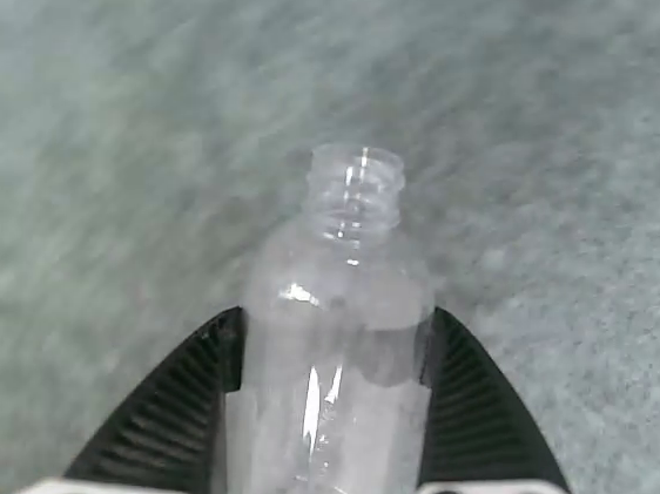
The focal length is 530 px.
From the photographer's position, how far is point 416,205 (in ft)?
0.56

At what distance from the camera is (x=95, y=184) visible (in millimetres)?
158

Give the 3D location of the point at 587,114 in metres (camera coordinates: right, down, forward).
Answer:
(0.083, -0.043, 0.170)

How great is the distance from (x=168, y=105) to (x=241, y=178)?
0.03 metres

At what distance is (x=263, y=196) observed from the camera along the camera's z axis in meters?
0.16

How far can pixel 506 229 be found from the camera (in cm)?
17.7

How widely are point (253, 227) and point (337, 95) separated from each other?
4.8 centimetres

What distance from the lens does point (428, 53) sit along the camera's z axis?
0.520ft

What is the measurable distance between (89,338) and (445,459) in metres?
0.12

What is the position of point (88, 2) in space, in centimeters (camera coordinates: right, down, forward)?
(-6.5, -6.6, 14.5)

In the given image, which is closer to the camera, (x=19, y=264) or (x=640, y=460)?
(x=19, y=264)

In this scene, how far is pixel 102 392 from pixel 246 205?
7.7cm

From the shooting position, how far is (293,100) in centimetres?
15.8

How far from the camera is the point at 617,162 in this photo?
175mm

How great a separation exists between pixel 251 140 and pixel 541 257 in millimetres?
105

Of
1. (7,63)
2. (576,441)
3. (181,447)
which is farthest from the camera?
(576,441)

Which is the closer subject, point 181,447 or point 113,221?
point 181,447

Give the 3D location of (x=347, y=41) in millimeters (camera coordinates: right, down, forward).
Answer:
(5, -60, 155)

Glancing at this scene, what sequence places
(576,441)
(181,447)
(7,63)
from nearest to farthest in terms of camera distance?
(181,447) → (7,63) → (576,441)

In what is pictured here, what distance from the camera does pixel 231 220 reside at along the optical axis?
16.5cm

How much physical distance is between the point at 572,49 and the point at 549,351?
10.4 centimetres

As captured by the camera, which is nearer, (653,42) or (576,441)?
(653,42)

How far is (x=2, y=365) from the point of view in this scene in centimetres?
16.9
